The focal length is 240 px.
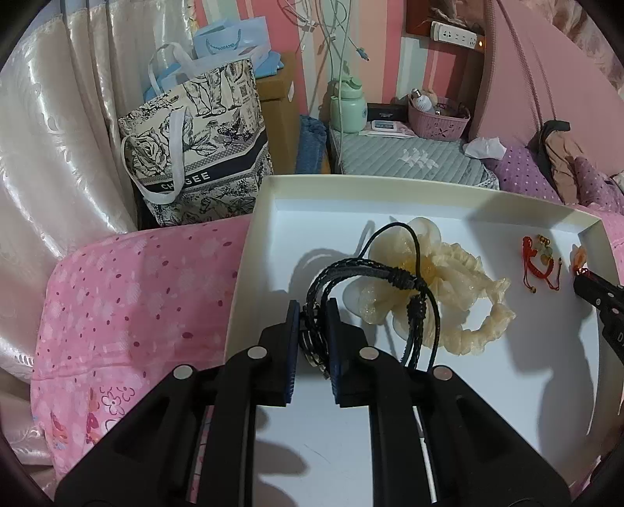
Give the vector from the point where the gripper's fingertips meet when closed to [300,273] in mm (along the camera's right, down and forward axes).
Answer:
(-6, -20, 9)

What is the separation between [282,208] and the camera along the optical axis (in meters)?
0.15

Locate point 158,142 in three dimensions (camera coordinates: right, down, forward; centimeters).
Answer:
(-22.9, -15.9, 28.2)

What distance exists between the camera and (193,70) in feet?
1.04

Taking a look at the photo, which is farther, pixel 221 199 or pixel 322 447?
pixel 221 199

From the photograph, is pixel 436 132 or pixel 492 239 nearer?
pixel 492 239

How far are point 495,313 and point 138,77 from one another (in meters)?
0.60

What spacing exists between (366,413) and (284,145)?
1.715 feet

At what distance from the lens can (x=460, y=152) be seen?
23.61 inches

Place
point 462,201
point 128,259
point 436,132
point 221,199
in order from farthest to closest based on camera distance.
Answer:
point 436,132, point 221,199, point 128,259, point 462,201

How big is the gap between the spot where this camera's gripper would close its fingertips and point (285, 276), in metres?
0.03

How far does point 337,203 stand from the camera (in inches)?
5.72

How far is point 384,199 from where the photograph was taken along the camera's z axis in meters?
0.14

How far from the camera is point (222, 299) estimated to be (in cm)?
12.9

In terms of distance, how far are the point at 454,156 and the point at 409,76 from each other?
28.7cm

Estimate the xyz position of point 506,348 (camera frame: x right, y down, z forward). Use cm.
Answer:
(12.2, 6.2, 10.5)

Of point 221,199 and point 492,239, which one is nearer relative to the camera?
point 492,239

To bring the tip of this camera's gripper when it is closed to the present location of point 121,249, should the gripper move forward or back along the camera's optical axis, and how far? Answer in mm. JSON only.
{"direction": "forward", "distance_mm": 35}

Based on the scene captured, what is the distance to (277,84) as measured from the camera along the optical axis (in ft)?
1.24

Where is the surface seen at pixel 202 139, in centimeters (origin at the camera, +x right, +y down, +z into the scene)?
(-16.2, -16.2, 30.5)

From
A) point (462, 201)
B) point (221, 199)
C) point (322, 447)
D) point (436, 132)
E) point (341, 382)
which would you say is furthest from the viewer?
point (436, 132)

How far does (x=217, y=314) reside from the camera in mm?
124

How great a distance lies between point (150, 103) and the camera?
0.24 metres

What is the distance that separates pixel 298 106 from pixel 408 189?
69.3cm

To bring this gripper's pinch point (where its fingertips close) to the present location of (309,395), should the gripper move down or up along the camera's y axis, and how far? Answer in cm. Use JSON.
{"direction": "down", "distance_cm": 4.1}

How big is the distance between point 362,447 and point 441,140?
792 mm

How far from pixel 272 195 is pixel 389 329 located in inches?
4.04
